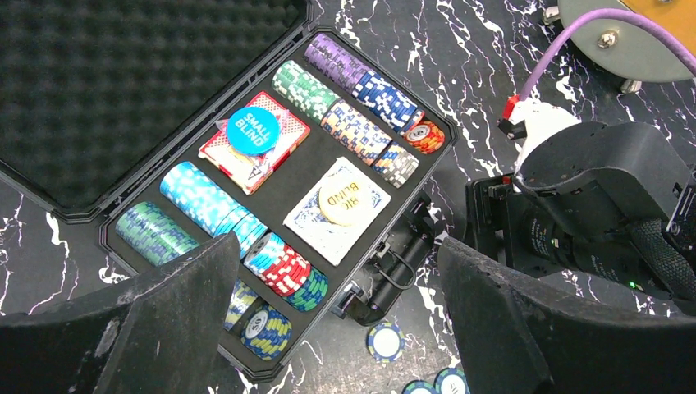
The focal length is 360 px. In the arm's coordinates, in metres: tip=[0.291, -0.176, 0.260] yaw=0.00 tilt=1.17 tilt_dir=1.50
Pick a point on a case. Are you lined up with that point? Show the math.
Case: pixel (121, 66)
Going straight down, the gripper lands at: (304, 276)
Gap right in the picture ≈ -0.175 m
Gap up in the picture ≈ 0.183 m
Picture right, in the arm's axes = (cos(yaw), sin(yaw)) = (cos(0.00), sin(0.00)) = (1.000, 0.000)
Picture up, in the arm's axes = (-sin(yaw), cos(yaw)) = (0.000, 1.000)
Move = gap right * picture right + gap up * picture up = -0.175 * (1.000, 0.000) + 0.183 * (0.000, 1.000) = (-0.175, 0.183) m
Goal = tip + move = (0.291, -0.176) + (-0.175, 0.183) = (0.116, 0.007) m
Distance to move = sqrt((-0.175)^2 + 0.183^2) = 0.253 m
Lined up (within 0.02 m)? 0.253 >= 0.02, so no
